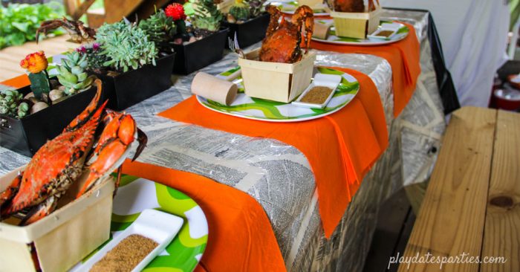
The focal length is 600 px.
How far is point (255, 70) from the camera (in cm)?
102.4
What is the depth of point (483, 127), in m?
1.565
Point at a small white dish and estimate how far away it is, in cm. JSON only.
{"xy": [319, 82], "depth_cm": 111.1}
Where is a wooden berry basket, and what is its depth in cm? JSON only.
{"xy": [275, 77], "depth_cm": 101.6}
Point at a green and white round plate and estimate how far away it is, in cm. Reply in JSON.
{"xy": [283, 108], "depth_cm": 100.9}
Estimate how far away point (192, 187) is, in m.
0.811
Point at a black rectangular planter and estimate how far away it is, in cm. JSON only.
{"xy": [137, 83], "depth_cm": 103.7}
